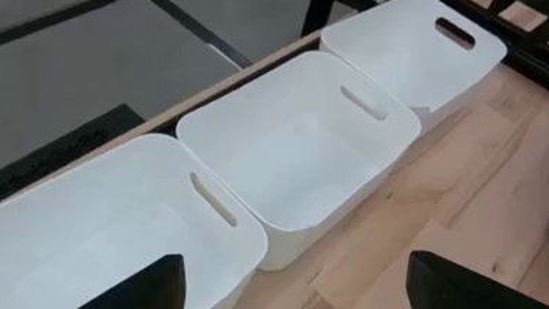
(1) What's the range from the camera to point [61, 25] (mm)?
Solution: Point [61, 25] sits about 1928 millimeters away.
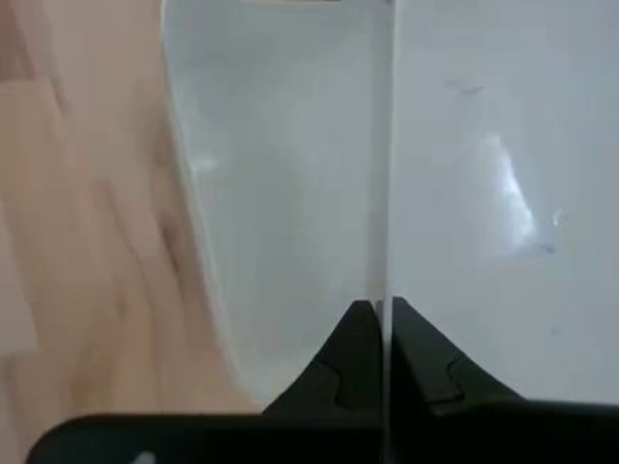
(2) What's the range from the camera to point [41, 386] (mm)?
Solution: Point [41, 386] sits about 257 millimeters away.
